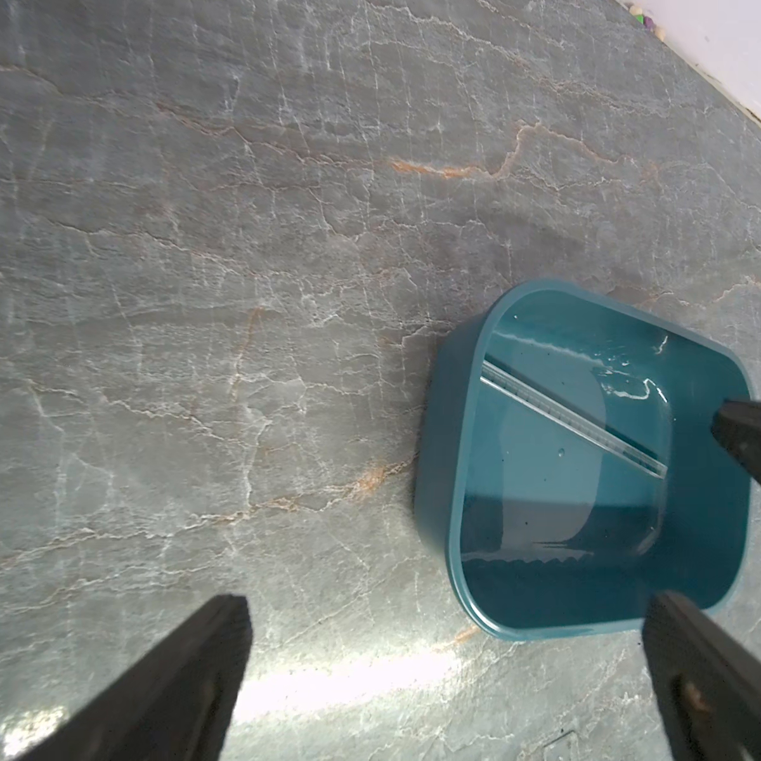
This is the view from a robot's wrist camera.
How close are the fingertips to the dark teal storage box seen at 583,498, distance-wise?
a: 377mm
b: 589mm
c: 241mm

c

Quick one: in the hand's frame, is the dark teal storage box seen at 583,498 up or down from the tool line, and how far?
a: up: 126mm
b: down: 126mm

b

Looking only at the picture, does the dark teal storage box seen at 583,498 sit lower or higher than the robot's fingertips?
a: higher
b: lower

a

